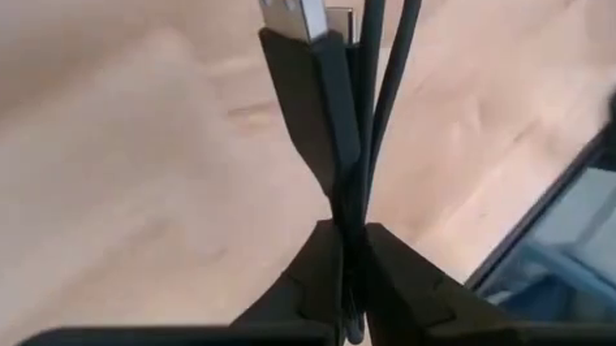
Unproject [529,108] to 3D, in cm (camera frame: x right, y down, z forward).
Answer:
(12.9, -3.8, 24.2)

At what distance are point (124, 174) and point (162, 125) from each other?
0.02 meters

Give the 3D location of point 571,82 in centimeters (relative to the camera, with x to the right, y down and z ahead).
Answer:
(16.6, -5.7, 26.1)

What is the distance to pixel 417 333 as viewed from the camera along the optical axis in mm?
62

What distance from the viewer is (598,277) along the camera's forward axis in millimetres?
912

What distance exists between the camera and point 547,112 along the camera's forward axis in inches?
10.00

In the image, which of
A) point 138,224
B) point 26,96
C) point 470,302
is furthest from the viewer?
point 138,224

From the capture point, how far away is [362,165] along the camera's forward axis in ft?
0.30

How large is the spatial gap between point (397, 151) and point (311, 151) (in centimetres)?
10.4

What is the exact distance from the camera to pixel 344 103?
0.277 feet

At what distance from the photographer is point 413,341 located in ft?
0.21

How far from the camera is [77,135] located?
0.12m

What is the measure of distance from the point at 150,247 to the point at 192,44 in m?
0.07

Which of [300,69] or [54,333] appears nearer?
[54,333]

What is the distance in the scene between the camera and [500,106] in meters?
0.23

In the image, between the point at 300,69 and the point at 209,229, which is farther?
the point at 209,229

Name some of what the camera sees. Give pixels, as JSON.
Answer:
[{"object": "black USB cable", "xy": [371, 38]}]
